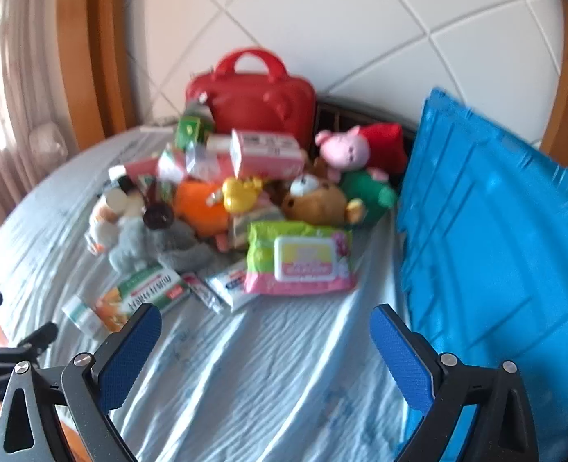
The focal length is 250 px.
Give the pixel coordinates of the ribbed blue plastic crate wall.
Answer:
(495, 247)

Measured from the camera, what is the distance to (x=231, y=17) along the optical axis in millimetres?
439

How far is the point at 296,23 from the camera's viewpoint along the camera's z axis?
1.499 ft

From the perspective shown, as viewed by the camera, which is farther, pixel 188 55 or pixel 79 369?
pixel 188 55

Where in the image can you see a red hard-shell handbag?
(254,99)

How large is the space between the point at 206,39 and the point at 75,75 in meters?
0.417

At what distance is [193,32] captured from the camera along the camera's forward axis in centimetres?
44.8

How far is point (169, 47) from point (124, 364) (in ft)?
2.253

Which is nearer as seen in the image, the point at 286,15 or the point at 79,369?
the point at 79,369

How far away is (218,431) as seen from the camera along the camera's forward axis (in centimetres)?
20.0

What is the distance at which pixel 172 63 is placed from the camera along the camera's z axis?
0.499 m

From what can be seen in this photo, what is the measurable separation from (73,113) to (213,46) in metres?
0.496

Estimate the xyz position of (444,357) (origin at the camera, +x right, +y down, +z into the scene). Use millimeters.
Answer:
(57, 44, 67)

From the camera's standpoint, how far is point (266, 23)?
46.1cm

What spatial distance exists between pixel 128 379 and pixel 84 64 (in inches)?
31.83

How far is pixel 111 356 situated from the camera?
0.199 feet

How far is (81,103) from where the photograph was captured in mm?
506

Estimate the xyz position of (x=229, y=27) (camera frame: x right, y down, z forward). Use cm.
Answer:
(-12.2, -49.8, 45.7)
